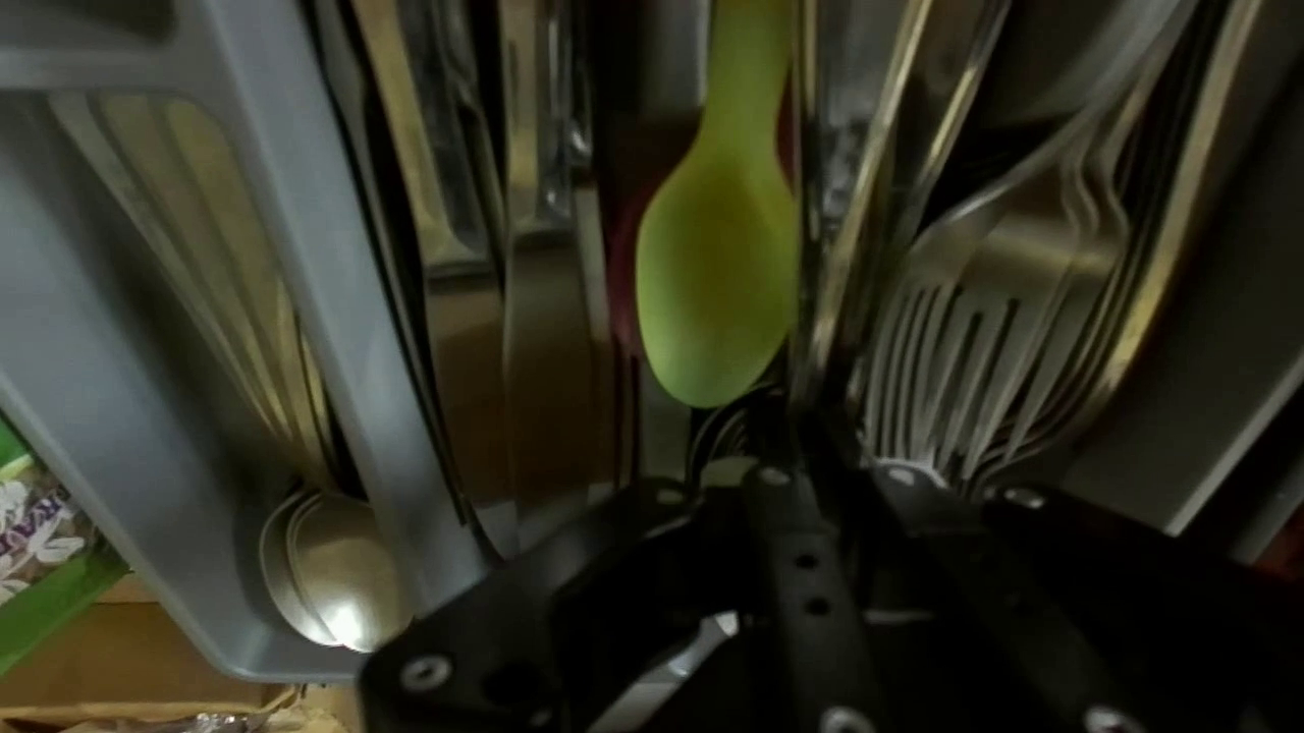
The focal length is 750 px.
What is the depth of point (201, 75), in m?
0.105
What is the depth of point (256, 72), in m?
0.108
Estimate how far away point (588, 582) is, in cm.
9.9
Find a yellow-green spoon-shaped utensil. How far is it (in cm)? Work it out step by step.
Pixel: (717, 230)
Edge pixels: (650, 203), (795, 203)
Apparent size = 795 − 650 = 145 px
Real size ≈ 2.6 cm
Distance from the camera = focal length × real size / apparent size = 750 × 2.6 / 145 = 13.4 cm
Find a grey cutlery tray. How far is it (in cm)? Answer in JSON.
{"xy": [119, 400], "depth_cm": 17.3}
